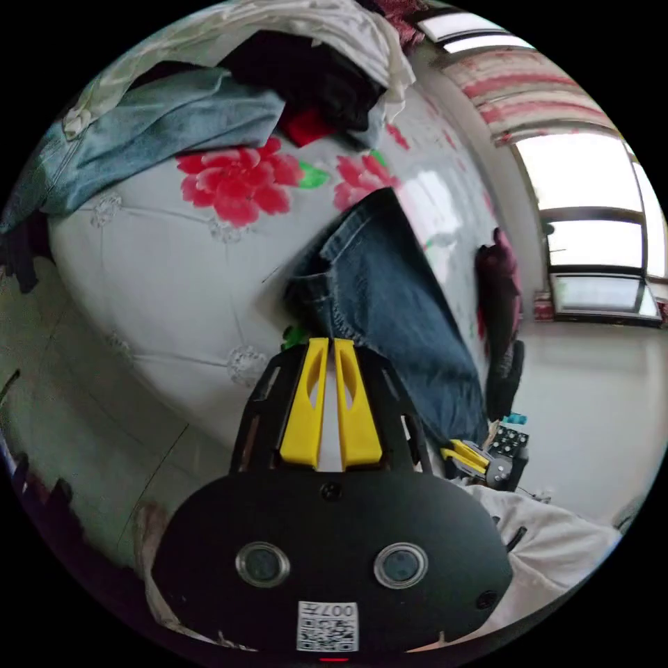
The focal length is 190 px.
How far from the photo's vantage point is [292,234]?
165 millimetres

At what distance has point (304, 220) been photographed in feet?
0.56

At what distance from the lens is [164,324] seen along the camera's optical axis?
0.357 ft

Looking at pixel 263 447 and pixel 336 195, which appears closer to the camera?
pixel 263 447

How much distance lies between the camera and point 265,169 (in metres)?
0.14

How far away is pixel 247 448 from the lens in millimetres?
61

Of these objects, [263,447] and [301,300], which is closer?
[263,447]

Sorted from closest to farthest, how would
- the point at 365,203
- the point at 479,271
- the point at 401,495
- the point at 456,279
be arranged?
the point at 401,495
the point at 365,203
the point at 456,279
the point at 479,271

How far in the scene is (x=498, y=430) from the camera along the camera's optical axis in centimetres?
107.4

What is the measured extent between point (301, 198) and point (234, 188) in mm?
67

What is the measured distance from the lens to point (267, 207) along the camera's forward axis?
0.15 meters

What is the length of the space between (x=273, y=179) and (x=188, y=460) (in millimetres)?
266

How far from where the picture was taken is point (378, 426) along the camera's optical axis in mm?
71

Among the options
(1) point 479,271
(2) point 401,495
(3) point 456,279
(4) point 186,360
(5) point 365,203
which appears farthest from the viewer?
(1) point 479,271

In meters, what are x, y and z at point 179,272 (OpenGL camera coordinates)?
(-0.116, 0.050, -0.112)

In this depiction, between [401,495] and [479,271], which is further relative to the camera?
[479,271]

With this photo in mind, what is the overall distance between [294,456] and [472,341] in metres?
0.59

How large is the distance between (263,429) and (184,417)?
107 mm

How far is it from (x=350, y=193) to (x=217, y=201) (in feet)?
0.51

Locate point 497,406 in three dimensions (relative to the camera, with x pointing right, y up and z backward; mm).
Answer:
(749, -305, -688)

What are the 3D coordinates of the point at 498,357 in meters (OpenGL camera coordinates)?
(0.688, -0.073, -0.655)

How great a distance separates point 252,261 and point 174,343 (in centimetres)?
8.9

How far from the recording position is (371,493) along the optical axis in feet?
0.15
